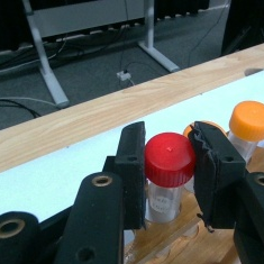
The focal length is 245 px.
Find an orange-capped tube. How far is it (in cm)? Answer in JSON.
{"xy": [250, 125], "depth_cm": 12.0}
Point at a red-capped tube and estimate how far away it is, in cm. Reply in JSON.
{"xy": [163, 199], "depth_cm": 9.7}
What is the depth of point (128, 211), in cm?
7.8
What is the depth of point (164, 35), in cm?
204.9
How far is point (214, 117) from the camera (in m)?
0.318
